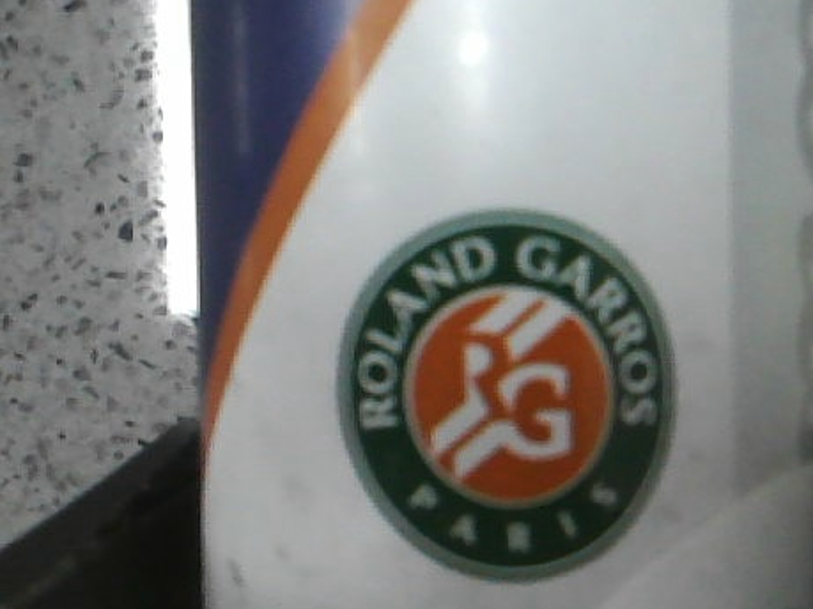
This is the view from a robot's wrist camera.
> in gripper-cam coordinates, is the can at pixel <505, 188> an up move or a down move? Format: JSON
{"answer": "up"}
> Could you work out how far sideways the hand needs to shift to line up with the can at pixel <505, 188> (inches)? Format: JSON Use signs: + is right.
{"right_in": -0.1}
